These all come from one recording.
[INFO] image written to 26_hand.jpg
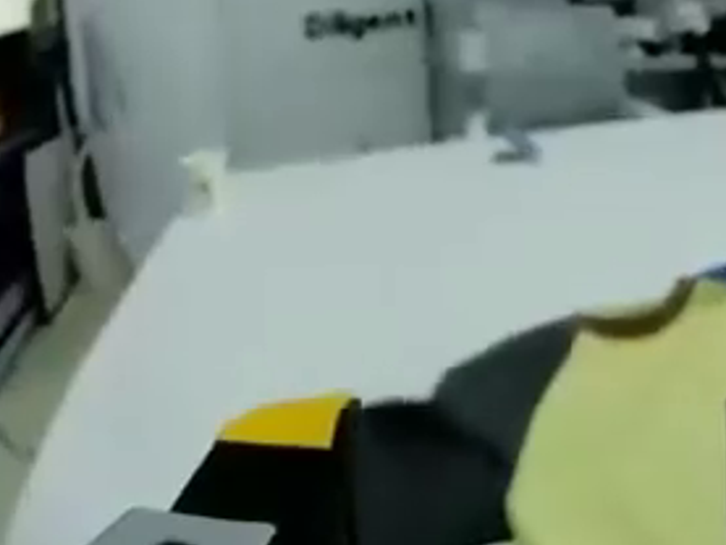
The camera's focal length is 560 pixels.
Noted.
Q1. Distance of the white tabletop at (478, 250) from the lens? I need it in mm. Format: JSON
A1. {"value_mm": 602}

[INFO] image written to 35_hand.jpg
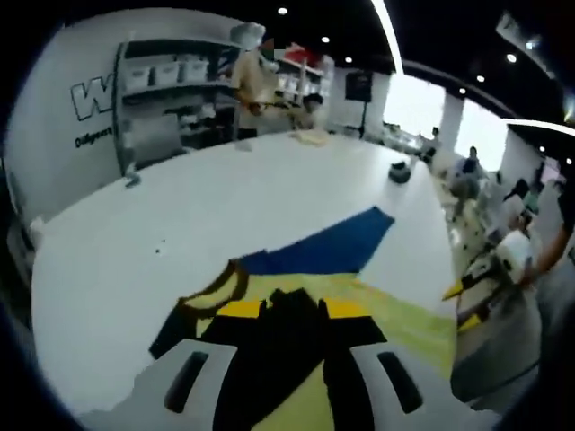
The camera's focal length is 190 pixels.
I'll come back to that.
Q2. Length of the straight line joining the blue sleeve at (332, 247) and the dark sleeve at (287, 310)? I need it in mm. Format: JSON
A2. {"value_mm": 184}

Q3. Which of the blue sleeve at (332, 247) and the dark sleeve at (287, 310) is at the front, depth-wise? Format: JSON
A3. {"value": "dark sleeve"}

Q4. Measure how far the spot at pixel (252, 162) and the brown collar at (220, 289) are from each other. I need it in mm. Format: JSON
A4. {"value_mm": 647}

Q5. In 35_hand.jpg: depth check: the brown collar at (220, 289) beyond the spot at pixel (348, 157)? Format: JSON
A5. {"value": false}

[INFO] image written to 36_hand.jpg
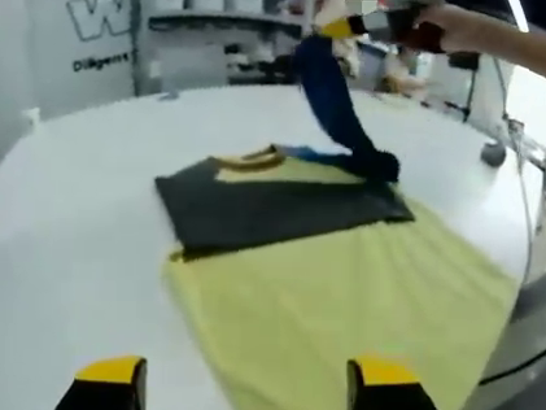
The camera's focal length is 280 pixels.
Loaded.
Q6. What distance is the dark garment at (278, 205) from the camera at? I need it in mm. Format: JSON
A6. {"value_mm": 333}

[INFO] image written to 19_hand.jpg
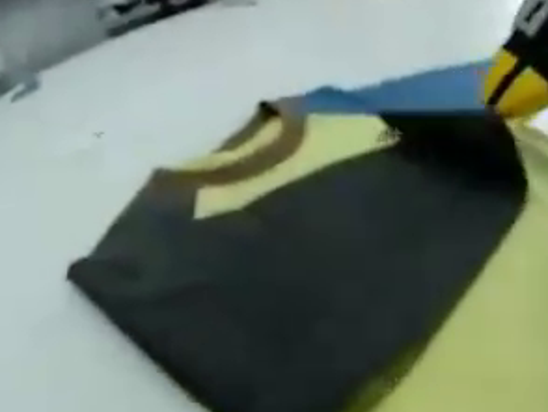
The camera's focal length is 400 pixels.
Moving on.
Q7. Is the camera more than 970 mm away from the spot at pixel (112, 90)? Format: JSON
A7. {"value": false}

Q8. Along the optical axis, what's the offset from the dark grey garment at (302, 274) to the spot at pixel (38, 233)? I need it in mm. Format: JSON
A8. {"value_mm": 76}

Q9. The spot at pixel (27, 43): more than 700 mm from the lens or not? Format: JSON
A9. {"value": true}

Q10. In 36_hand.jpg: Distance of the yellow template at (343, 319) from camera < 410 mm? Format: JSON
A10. {"value": true}

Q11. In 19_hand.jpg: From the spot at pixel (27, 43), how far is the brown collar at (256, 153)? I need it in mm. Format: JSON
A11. {"value_mm": 1638}

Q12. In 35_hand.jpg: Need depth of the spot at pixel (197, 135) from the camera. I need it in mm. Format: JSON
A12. {"value_mm": 1855}

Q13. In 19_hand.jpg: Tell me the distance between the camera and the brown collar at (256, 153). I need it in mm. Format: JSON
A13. {"value_mm": 284}

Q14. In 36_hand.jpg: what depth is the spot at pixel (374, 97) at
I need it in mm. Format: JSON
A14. {"value_mm": 1400}

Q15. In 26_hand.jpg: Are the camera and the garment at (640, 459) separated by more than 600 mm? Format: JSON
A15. {"value": false}

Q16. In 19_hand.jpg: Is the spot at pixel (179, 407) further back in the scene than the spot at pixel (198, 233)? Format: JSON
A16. {"value": false}

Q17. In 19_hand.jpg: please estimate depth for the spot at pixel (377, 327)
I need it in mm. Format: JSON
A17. {"value_mm": 160}

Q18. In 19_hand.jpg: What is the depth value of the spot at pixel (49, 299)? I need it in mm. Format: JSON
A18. {"value_mm": 208}

